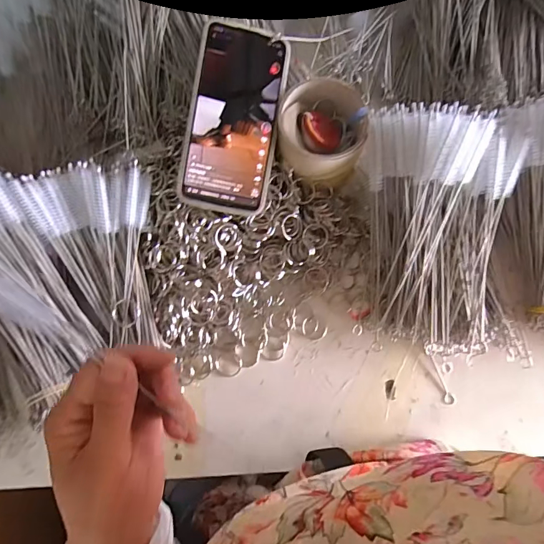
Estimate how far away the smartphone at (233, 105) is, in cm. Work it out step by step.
Edges: (248, 27), (216, 211)
Physical size parallel to the image plane ≈ 16.8 cm
Size in the image = √((248 − 216)² + (211 − 27)²) = 187 px
Focal length ≈ 390 px
Depth = focal length × physical size ÷ size in the image = 390 × 16.8 ÷ 187 = 35.0 cm
